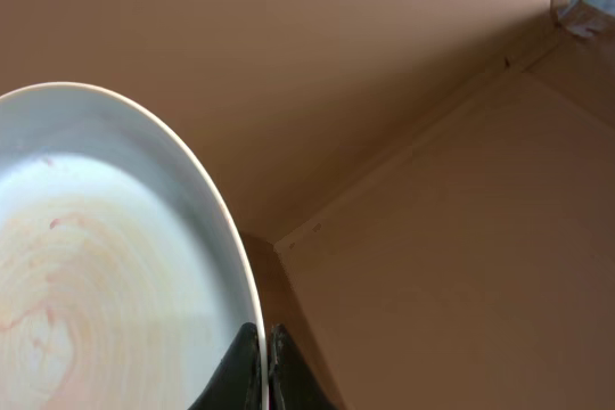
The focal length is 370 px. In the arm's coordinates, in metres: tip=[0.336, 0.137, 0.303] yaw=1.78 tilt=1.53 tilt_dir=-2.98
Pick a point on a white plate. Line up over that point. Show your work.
White plate: pixel (80, 300)
Spot straight below the gripper: (171, 399)
Gap right in the image: about -0.033 m
Gap up in the image: about 0.028 m
Image right, in the arm's axes = (cos(yaw), sin(yaw)) = (cos(1.78), sin(1.78)) = (-0.208, 0.978)
Image up, in the arm's axes = (-sin(yaw), cos(yaw)) = (-0.978, -0.208)
Move = gap right * image right + gap up * image up = -0.033 * (-0.208, 0.978) + 0.028 * (-0.978, -0.208) = (-0.021, -0.038) m
Goal = tip + move = (0.336, 0.137) + (-0.021, -0.038) = (0.315, 0.099) m
Distance to move = sqrt((-0.021)^2 + (-0.038)^2) = 0.043 m
Already lined up (within 0.02 m)? 0.043 >= 0.02, so no
